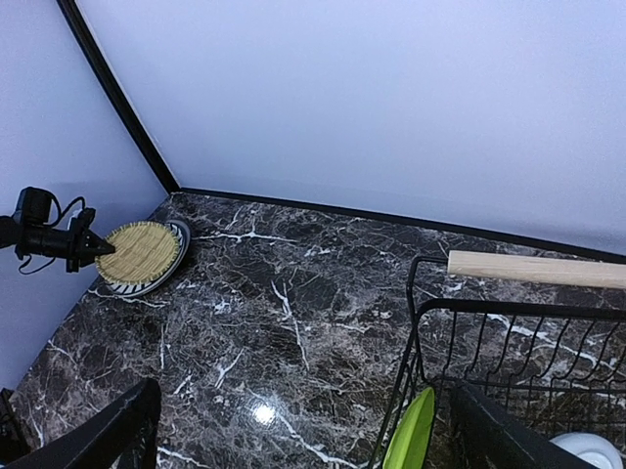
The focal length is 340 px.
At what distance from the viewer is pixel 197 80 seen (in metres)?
0.56

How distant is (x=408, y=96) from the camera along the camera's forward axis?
0.41 meters

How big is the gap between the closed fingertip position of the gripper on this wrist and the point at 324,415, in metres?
0.32

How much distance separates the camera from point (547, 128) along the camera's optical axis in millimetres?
329

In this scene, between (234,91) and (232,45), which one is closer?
(232,45)

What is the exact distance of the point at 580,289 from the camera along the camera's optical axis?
352 millimetres

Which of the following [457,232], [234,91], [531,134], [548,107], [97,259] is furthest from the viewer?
[97,259]

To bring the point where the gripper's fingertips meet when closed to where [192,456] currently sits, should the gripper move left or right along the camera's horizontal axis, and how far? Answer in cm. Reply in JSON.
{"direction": "left", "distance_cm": 14.7}

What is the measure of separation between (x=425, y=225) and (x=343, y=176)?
164 mm

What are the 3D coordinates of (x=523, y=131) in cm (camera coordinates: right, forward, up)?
(28.2, 35.2, 13.3)

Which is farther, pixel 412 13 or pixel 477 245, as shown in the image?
pixel 477 245

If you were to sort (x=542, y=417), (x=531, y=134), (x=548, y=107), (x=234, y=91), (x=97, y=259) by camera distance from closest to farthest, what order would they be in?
(x=542, y=417), (x=548, y=107), (x=531, y=134), (x=234, y=91), (x=97, y=259)

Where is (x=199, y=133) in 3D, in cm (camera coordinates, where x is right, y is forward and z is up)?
(-22.6, 68.0, 22.1)

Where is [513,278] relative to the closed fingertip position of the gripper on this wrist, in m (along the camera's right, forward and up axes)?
(0.152, 0.117, 0.020)

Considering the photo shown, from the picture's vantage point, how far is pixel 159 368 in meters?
0.47

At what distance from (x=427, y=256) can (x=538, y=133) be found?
0.24 meters

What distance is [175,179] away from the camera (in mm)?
885

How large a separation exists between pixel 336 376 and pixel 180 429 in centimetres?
23.2

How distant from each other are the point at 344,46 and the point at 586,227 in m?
0.44

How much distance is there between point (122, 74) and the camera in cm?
64.5

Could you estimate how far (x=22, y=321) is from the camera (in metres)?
0.57

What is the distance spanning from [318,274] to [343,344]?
0.429ft

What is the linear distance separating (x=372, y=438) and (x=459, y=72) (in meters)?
0.44

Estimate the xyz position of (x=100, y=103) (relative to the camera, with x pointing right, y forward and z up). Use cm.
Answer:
(-50.0, 67.6, 32.5)

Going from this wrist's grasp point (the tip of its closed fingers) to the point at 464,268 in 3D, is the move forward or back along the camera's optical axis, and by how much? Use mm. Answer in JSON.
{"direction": "forward", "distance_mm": 131}

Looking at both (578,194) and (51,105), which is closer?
(578,194)

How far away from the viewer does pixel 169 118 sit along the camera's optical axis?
0.69m
